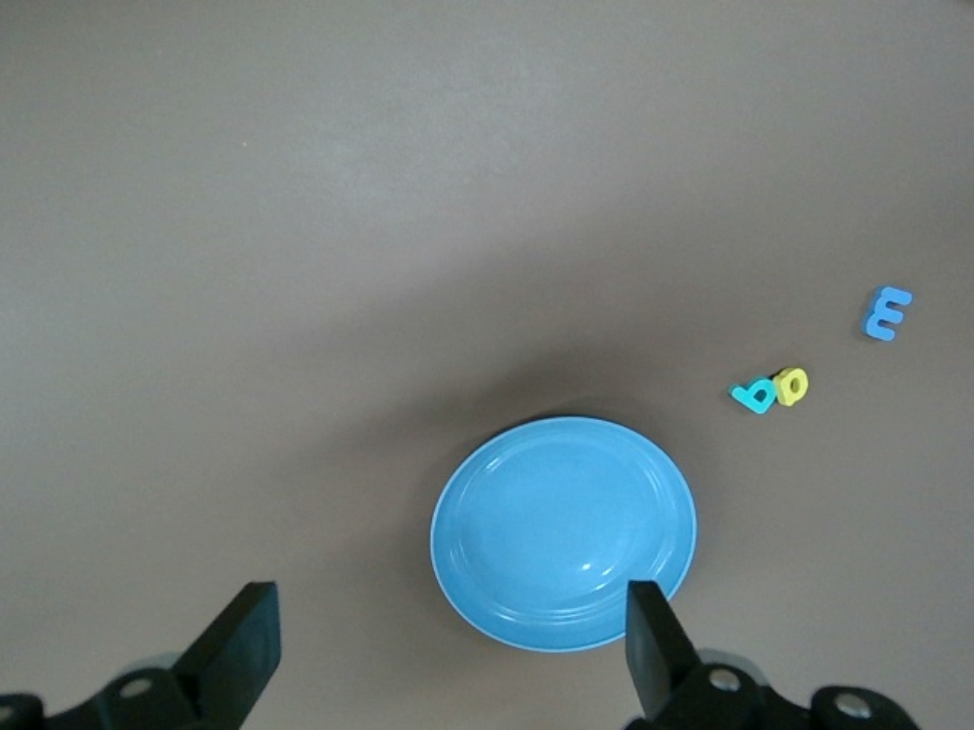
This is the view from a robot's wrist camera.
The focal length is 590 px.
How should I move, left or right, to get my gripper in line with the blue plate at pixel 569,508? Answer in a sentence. In the photo, the blue plate at pixel 569,508 is found to the right of the gripper.
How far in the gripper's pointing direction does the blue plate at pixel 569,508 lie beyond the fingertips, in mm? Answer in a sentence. The along-axis distance from the fingertips to the blue plate at pixel 569,508 works out to 280mm.
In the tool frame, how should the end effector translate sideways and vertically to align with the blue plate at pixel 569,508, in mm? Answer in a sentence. Aligning the claw with the blue plate at pixel 569,508 in the tool frame takes 69mm to the right and 67mm down.
